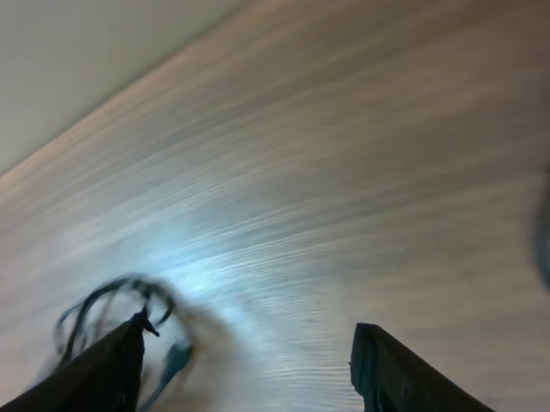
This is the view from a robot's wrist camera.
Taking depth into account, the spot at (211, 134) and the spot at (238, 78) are 0.063 meters apart.
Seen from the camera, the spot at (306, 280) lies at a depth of 0.322 meters.
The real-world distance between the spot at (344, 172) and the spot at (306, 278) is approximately 0.096 meters.
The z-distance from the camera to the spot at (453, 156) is 0.280 meters.
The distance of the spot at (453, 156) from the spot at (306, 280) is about 0.151 meters.
